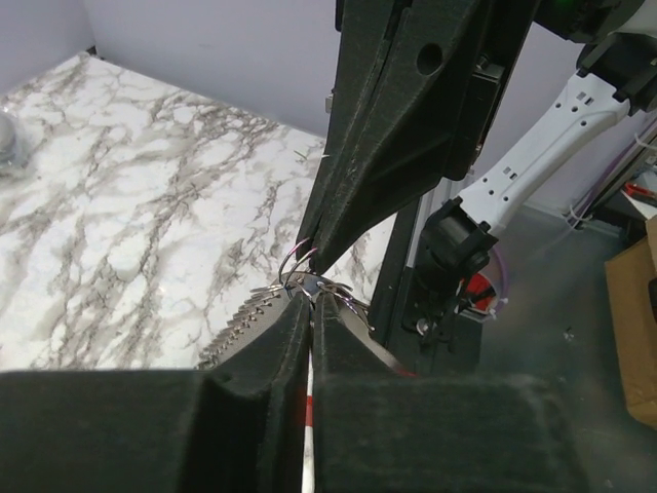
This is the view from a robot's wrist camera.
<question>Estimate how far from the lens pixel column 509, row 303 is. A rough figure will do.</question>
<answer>I'd estimate 24 inches.</answer>
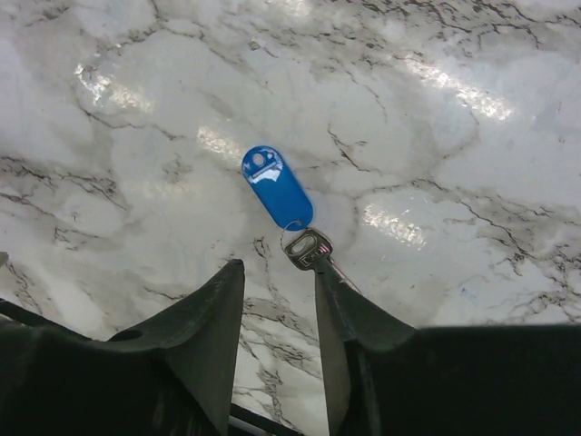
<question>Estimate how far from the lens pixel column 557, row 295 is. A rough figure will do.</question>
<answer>I'd estimate 8 inches.</answer>
